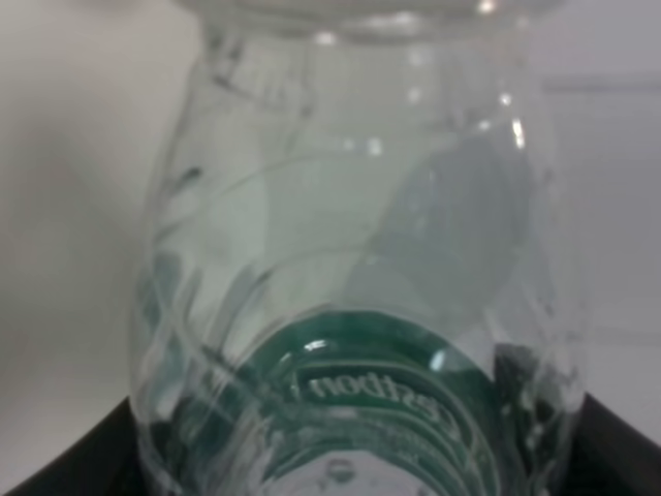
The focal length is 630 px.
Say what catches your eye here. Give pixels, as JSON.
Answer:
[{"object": "bottle", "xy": [352, 300]}]

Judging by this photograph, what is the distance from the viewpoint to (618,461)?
0.079 metres

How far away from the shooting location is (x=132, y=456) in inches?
3.38

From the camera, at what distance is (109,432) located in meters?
0.090
